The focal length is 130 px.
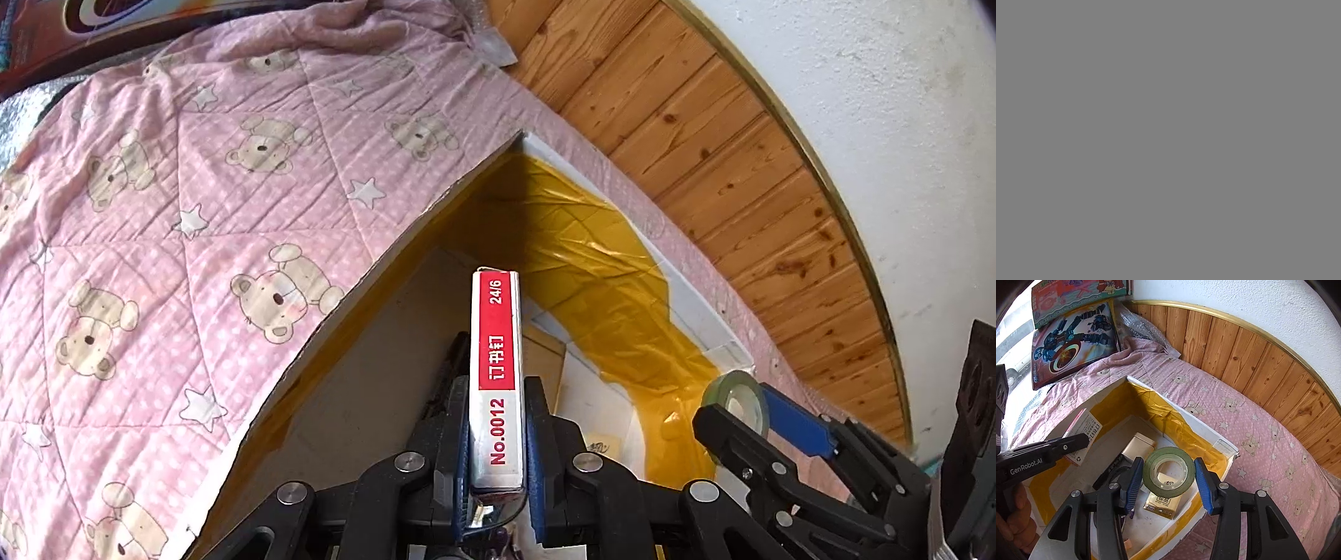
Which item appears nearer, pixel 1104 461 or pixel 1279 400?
pixel 1104 461

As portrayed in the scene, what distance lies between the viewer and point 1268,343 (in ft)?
0.764

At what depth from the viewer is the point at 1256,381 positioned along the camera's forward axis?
338 millimetres

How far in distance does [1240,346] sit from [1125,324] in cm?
44.6

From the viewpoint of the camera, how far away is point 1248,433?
1.028 ft

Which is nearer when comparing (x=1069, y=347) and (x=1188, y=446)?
(x=1188, y=446)

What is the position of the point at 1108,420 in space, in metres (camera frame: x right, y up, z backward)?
(-0.123, 0.011, -0.251)

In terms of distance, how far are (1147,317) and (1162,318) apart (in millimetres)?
87

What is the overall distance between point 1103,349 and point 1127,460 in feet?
1.408

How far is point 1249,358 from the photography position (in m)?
0.308

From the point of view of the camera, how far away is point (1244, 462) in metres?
0.268

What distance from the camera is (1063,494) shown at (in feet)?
0.624

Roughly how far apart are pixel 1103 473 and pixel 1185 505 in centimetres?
16.8

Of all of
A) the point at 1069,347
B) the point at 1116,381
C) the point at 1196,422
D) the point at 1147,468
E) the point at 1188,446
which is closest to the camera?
the point at 1147,468

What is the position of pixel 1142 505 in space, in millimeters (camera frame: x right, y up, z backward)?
(-47, -146, -211)

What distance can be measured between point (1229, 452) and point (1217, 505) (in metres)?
0.117

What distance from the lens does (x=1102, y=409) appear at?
0.726ft

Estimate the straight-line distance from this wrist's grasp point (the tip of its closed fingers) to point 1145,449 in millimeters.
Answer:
104

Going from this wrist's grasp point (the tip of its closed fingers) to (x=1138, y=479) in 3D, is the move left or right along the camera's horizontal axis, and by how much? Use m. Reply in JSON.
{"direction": "left", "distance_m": 0.025}

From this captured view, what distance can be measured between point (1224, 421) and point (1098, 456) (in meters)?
0.318

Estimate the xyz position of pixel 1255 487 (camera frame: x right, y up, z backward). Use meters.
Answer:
(0.201, -0.143, -0.233)

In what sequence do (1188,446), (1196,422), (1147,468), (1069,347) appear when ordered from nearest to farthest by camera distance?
(1147,468), (1196,422), (1188,446), (1069,347)

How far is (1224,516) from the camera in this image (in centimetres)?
5.0

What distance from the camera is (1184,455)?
125 millimetres

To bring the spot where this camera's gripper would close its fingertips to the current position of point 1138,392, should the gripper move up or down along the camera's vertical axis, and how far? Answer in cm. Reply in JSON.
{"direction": "up", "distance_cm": 9.6}

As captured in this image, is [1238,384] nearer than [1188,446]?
No

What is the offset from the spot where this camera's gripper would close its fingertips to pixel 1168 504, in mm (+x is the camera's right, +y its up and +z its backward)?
(-1, -94, -64)
